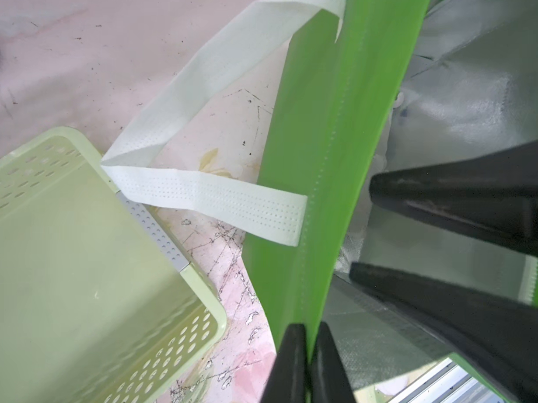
is the pale green basket at column 57, row 312 more right than the gripper fingers
Yes or no?

No

displacement to the white strap handle at column 264, row 210, fingertip origin, gripper axes

Left by 20 mm, up by 14 mm, forward by 50 mm

If we only count the gripper's forward direction, how far is the pale green basket at column 57, row 312 from the fingertips?

Approx. 144 mm

